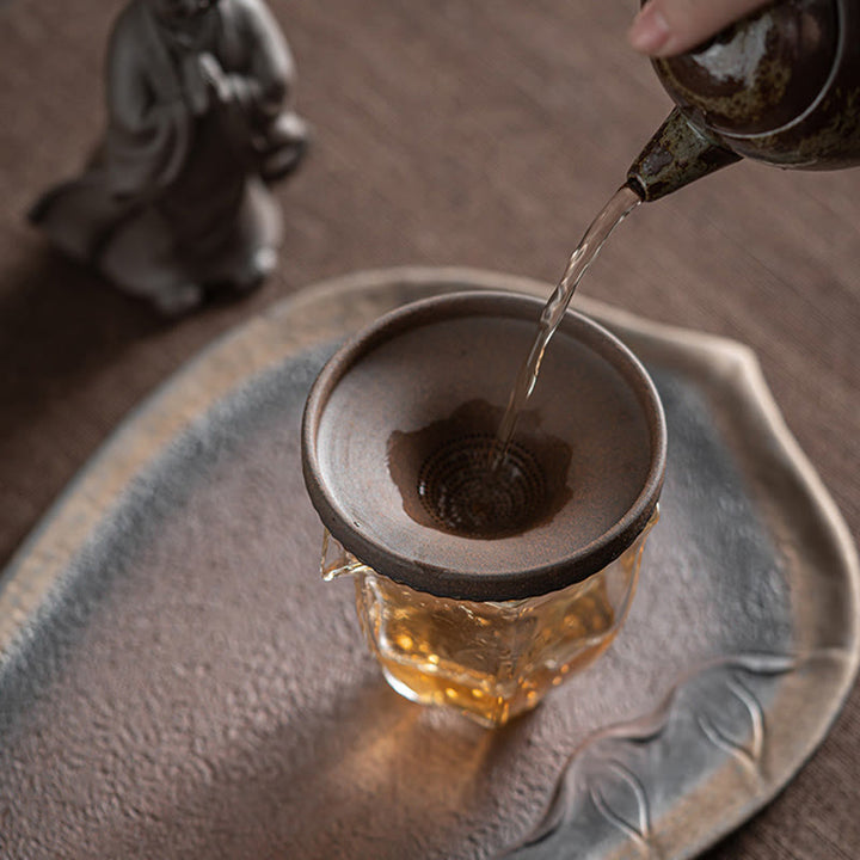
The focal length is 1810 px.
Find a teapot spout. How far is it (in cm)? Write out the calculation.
Position in the image: (676, 159)
Opposite edges: (627, 183), (717, 139)
Apparent span = √((717 − 627)² + (183 − 139)²) = 100 px
Real span ≈ 2.2 cm
Distance from the camera = focal length × real span / apparent span = 1810 × 2.2 / 100 = 39.8 cm
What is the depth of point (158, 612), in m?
0.49
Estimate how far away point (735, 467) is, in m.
0.52
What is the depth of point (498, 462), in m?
0.45
